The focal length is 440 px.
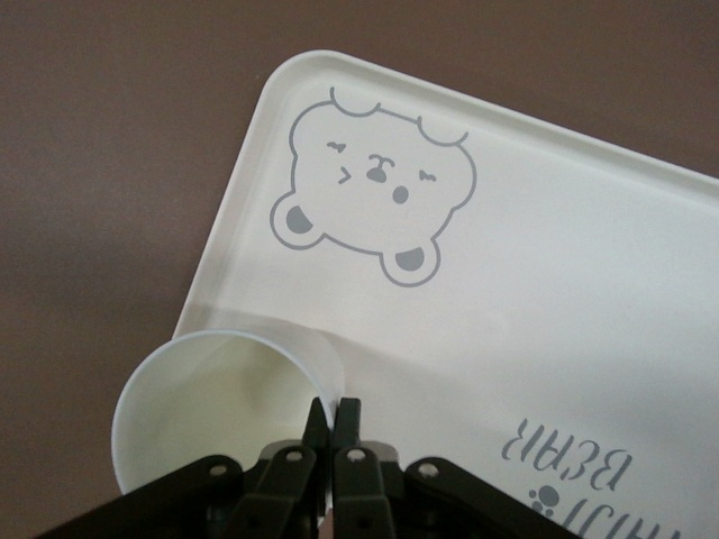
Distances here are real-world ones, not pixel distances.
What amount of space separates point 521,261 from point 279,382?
0.141m

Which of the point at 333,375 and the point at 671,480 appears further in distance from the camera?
the point at 671,480

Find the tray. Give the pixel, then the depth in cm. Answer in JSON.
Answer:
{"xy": [562, 316], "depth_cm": 22.9}

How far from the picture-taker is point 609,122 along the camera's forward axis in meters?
0.237

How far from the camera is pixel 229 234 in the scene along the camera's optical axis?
230 millimetres

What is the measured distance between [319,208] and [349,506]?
167mm

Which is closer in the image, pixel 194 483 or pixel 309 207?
pixel 194 483

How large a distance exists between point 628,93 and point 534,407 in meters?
0.179

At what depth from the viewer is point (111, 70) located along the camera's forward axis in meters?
0.241

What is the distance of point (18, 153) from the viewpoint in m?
0.239

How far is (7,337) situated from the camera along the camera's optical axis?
234 mm

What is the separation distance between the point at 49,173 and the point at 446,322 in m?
0.232

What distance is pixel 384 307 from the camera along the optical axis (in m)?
0.230

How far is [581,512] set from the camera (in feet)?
0.735

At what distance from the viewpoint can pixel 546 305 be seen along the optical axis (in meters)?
0.229

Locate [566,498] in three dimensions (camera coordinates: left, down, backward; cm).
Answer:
(-10.6, 11.6, -22.4)

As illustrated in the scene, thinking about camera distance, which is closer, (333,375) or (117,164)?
(333,375)

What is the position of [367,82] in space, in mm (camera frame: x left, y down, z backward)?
(-3, -104, -234)
